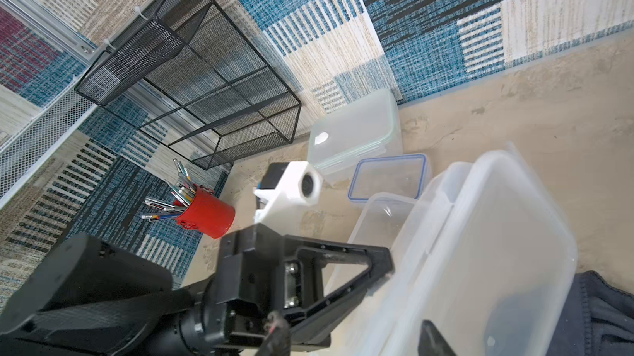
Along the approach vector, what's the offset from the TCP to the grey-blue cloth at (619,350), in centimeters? 10 cm.
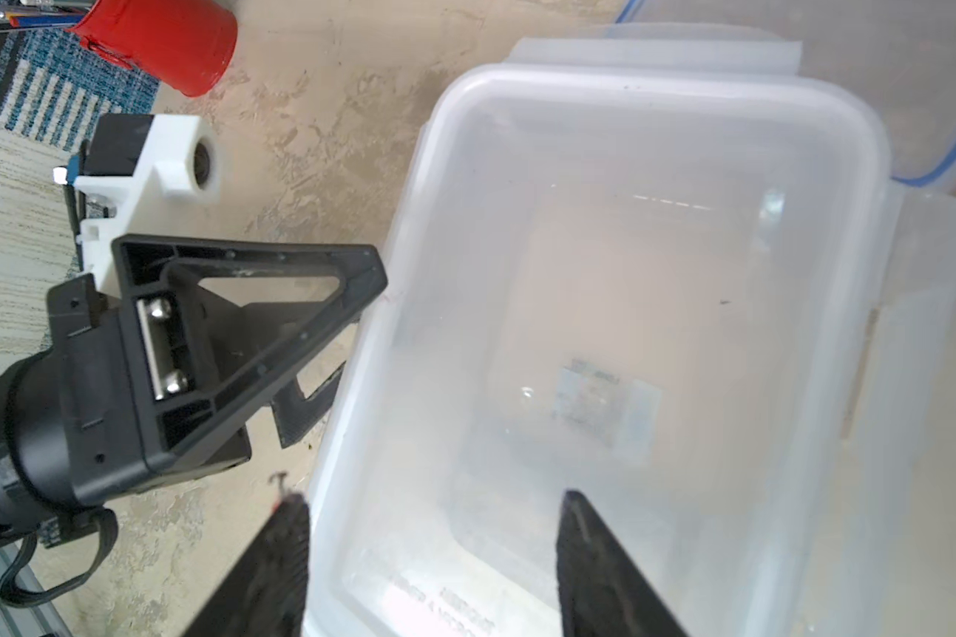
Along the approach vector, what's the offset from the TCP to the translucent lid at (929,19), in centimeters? 18 cm.
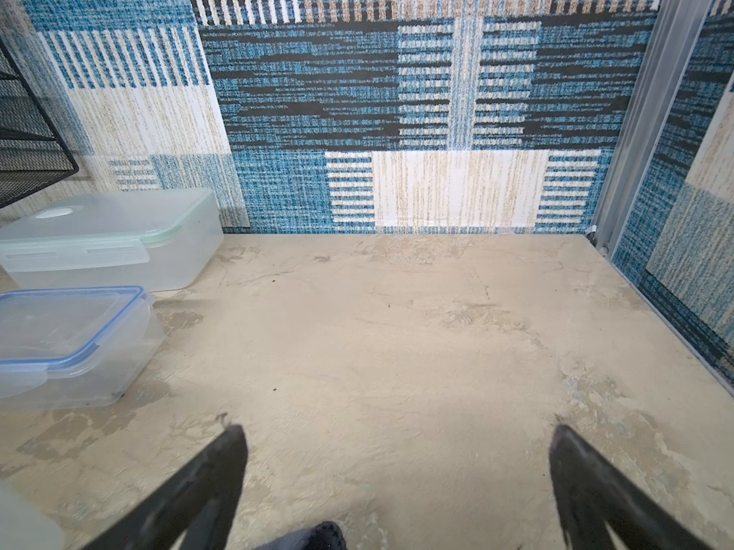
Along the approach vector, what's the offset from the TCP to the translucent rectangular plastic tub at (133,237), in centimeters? 24 cm.
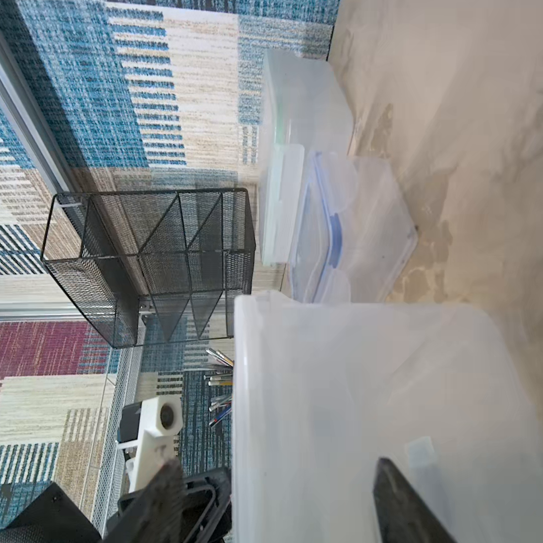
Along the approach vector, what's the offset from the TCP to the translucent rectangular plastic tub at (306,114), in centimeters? 26 cm.
